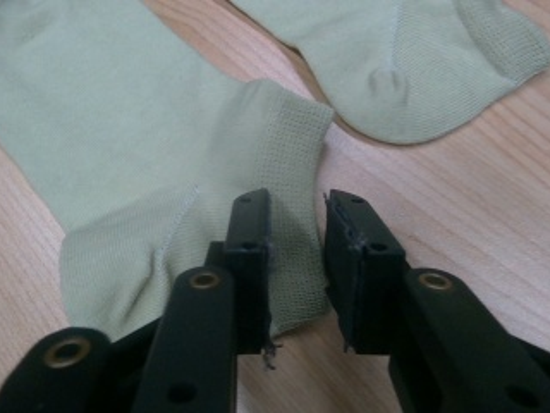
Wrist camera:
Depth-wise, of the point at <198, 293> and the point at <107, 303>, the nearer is the point at <198, 293>.
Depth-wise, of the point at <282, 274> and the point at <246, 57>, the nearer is the point at <282, 274>.
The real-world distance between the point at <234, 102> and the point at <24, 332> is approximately 99 millimetres.
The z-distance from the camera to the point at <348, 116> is 128 millimetres.
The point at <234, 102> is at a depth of 127 millimetres.
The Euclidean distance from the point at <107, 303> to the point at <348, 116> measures 95 millimetres.
